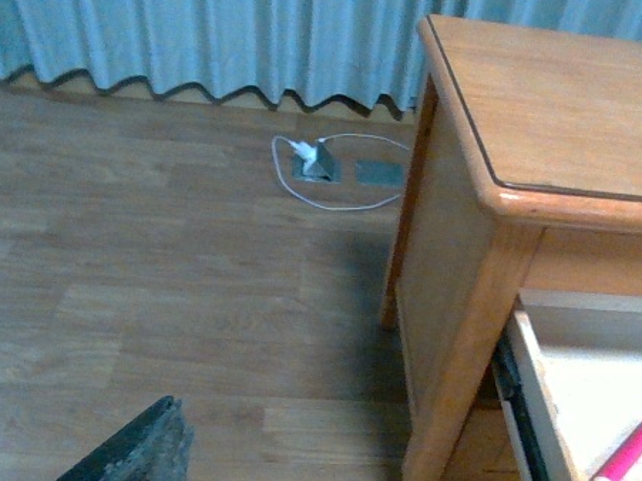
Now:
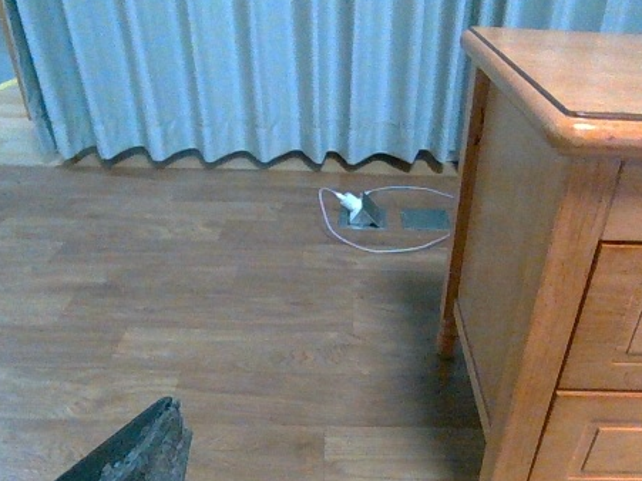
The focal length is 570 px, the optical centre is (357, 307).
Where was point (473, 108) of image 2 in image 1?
[423, 104]
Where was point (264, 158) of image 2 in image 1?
[217, 93]
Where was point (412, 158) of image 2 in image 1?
[371, 103]
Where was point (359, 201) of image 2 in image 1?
[313, 151]
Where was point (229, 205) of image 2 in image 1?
[179, 146]
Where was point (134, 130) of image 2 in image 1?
[76, 51]
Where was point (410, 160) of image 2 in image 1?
[370, 105]
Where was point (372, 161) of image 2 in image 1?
[330, 102]
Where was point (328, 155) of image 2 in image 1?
[285, 94]
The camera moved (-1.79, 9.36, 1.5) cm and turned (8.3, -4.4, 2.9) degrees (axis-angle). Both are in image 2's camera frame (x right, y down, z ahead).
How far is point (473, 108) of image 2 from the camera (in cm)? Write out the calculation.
Same point in image 1: (423, 104)
Lens distortion: small
Without the rotation = (423, 104) rotated by (-8.3, 4.4, -2.9) degrees = (456, 187)
Disparity in y = 187 - 108 = 79 px
Pixels from centre = 187 - 307 = -120 px
Depth = (focal length * move down - pixels from centre * move ahead) / disparity = (570 * 9.36 - (-120) * 1.5) / 79 = (5335.2 - (-180)) / 79 = 5515.2 / 79 = 69.8 cm
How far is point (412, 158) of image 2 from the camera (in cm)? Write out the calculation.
Same point in image 1: (371, 103)
Lens distortion: small
Without the rotation = (371, 103) rotated by (-8.3, 4.4, -2.9) degrees = (406, 190)
Disparity in y = 190 - 158 = 32 px
Pixels from centre = 190 - 307 = -117 px
Depth = (focal length * move down - pixels from centre * move ahead) / disparity = (570 * 9.36 - (-117) * 1.5) / 32 = (5335.2 - (-175.5)) / 32 = 5510.7 / 32 = 172.2 cm
